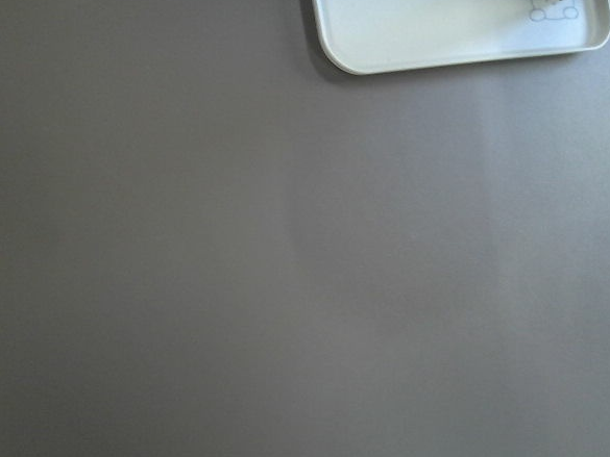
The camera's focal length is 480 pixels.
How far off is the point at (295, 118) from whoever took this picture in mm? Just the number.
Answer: 378
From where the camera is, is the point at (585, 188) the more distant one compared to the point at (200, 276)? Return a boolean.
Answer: true
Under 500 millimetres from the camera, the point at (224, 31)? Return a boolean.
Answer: true
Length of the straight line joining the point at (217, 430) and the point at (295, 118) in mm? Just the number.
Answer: 239
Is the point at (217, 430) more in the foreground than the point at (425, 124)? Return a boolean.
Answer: true
